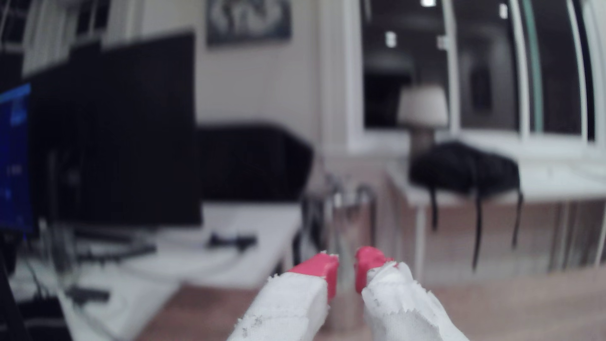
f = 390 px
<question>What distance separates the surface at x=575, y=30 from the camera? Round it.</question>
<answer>127 cm</answer>
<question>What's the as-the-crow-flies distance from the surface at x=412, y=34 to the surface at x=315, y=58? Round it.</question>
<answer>40 cm</answer>
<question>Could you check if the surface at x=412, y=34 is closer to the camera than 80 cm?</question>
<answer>No</answer>
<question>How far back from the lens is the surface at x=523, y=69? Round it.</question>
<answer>136 cm</answer>
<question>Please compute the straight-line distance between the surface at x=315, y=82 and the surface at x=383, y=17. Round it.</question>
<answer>39 cm</answer>
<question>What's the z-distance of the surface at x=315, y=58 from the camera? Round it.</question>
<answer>146 cm</answer>
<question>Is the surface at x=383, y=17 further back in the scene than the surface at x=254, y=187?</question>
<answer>Yes</answer>
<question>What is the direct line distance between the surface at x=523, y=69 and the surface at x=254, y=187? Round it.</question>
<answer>119 cm</answer>
